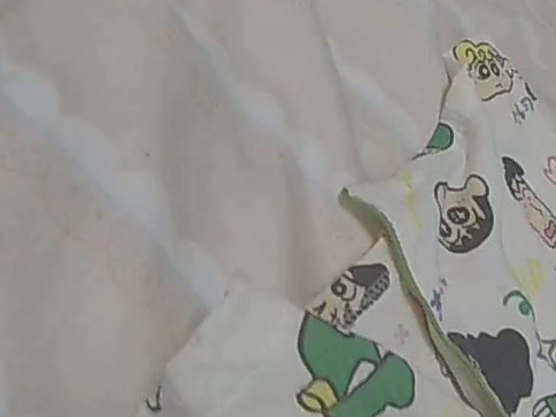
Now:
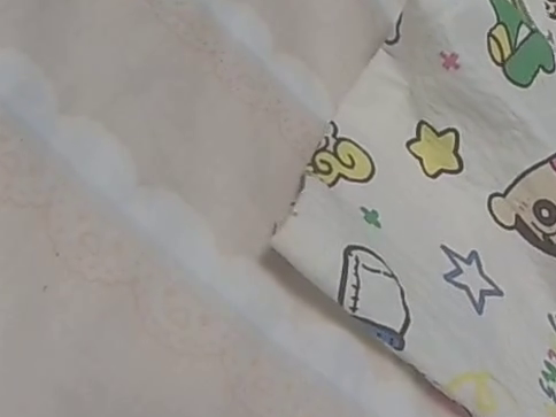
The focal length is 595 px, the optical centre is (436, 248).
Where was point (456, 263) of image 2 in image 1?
out of view
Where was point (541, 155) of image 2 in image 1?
out of view
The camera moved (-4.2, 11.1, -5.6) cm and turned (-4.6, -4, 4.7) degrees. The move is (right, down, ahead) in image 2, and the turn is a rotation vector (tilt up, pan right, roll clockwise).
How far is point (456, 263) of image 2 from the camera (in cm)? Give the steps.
In image 1: out of view, so can't triangulate
Estimated depth ≈ 20.5 cm
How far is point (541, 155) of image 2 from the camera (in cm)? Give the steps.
In image 1: out of view, so can't triangulate
Estimated depth ≈ 22.7 cm
